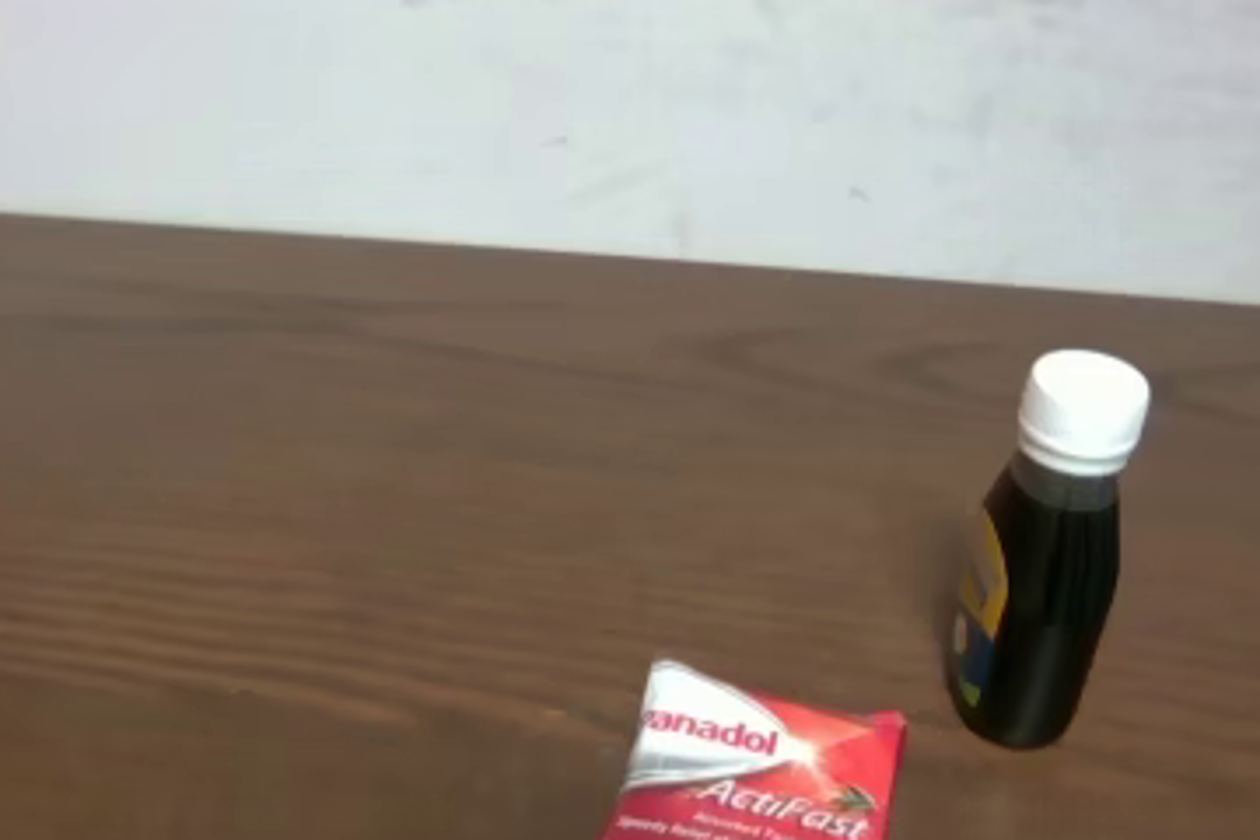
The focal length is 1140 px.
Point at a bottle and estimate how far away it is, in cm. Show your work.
Position in the image: (1041, 568)
Endpoints: (975, 532), (1118, 565)
Apparent size = √((1118 − 975)² + (565 − 532)²) = 147 px
True size ≈ 3.7 cm
Distance = focal length × true size ÷ apparent size = 1140 × 3.7 ÷ 147 = 28.7 cm
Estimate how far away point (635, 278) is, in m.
0.581
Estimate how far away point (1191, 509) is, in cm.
43.2
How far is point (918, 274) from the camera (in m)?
0.581
